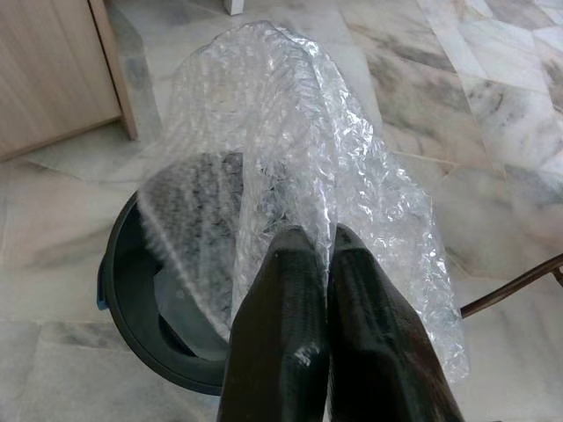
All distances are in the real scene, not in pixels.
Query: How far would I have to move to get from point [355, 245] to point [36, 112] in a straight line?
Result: approx. 645 mm
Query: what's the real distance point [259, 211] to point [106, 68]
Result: approx. 560 mm
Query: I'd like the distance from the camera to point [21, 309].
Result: approx. 600 mm
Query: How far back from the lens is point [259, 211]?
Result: approx. 121 mm
